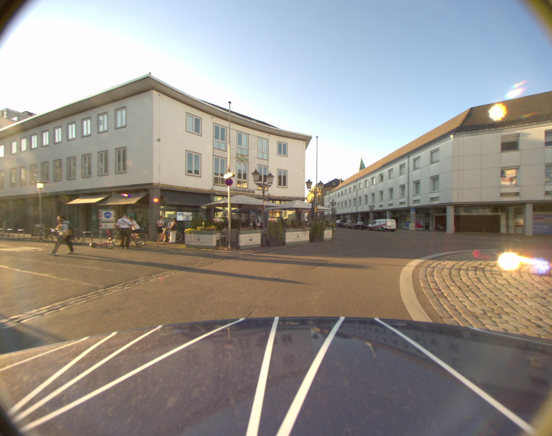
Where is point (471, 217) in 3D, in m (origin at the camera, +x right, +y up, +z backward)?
(24.60, 0.28, -24.56)

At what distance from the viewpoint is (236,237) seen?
34.2 ft

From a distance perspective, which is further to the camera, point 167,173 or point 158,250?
point 167,173

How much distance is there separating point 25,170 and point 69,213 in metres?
8.33

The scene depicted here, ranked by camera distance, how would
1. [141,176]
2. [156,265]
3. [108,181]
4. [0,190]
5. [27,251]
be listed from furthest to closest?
1. [0,190]
2. [108,181]
3. [141,176]
4. [27,251]
5. [156,265]

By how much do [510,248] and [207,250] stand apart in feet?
54.6

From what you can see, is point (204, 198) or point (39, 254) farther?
point (204, 198)

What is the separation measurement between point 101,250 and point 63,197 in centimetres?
1418

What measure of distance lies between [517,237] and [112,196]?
123ft

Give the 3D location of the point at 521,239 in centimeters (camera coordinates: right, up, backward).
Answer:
(2103, -164, -1665)

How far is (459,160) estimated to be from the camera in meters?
22.4

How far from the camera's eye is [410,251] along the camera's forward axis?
378 inches

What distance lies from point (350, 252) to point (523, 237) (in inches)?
888

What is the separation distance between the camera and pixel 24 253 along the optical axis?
31.5 feet

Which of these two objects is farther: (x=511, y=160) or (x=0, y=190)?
(x=0, y=190)

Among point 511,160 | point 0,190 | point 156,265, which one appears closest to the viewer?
point 156,265

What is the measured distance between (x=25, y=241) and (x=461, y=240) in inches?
1343

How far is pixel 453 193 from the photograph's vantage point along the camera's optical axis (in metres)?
22.6

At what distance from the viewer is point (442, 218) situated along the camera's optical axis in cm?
2769

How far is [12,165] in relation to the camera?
71.0ft

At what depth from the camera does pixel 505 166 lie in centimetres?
2106

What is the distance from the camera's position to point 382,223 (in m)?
28.3

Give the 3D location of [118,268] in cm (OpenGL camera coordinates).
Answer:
(-541, -167, -662)
